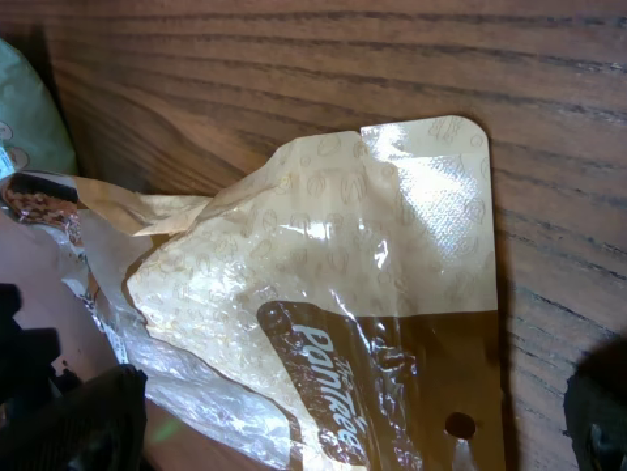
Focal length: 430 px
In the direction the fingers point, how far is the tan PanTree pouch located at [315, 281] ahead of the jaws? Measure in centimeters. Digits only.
2.3

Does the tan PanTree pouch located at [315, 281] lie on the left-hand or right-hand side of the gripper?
left

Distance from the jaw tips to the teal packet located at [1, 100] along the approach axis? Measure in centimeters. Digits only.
13.6

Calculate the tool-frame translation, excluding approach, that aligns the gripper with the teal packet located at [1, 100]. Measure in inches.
left: 6.9 and up: 1.8

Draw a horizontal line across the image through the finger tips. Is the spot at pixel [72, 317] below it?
no

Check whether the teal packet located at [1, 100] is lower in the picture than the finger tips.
no

